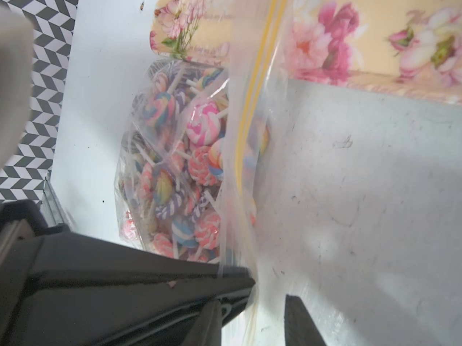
Does the robot need to move its hand up or down, as its camera sees things, to point at the floral tray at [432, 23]?
up
Side offset from my fingertips to the floral tray?
7.1 centimetres right
The floral tray: how far in front of the fingers, along the direction the hand points?
4.5 centimetres
